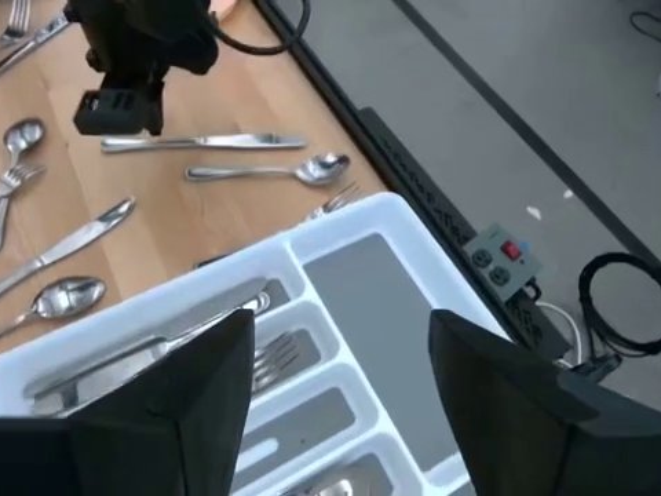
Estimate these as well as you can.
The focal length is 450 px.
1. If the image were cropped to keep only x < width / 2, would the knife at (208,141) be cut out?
no
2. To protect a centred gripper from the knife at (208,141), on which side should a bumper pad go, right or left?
left
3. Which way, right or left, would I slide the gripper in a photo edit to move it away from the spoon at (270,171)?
right
